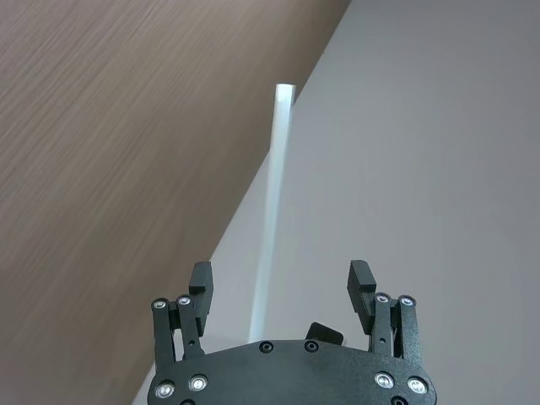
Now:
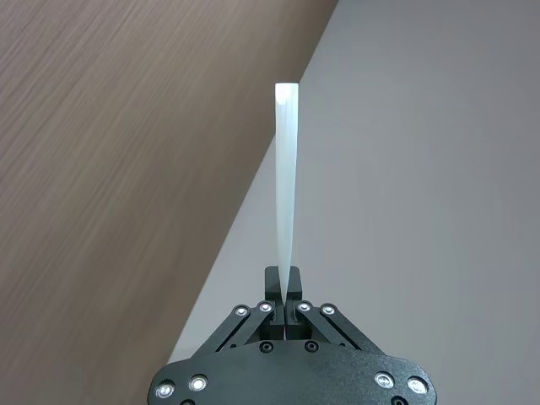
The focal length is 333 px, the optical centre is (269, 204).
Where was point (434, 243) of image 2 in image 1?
[424, 244]
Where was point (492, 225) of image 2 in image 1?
[480, 230]
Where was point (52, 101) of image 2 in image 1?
[77, 89]
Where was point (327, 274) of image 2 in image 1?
[320, 269]
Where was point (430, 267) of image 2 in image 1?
[419, 267]
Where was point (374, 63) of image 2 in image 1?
[376, 71]
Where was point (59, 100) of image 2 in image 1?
[83, 88]
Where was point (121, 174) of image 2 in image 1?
[131, 159]
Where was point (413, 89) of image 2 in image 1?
[411, 97]
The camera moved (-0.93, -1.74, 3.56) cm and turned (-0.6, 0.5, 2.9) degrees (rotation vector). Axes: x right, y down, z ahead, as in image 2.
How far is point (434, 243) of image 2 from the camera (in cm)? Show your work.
In image 1: (424, 244)
Lens distortion: small
Corrected for the turn = (424, 244) rotated by (0.6, -0.5, -2.9) degrees = (422, 233)
Disparity in x = 422 - 434 = -12 px
Pixels from centre = 422 - 269 = 153 px
Depth = (focal length * move right - pixels from centre * move ahead) / disparity = (333 * (-0.93) - 153 * 3.56) / (-12) = (-309.69 - 544.68) / (-12) = -854.37 / (-12) = 71.2 cm
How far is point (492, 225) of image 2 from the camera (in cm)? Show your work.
In image 1: (480, 230)
Lens distortion: small
Corrected for the turn = (480, 230) rotated by (0.6, -0.5, -2.9) degrees = (477, 216)
Disparity in x = 477 - 492 = -15 px
Pixels from centre = 477 - 269 = 208 px
Depth = (focal length * move right - pixels from centre * move ahead) / disparity = (333 * (-0.93) - 208 * 3.56) / (-15) = (-309.69 - 740.48) / (-15) = -1050.17 / (-15) = 70.0 cm
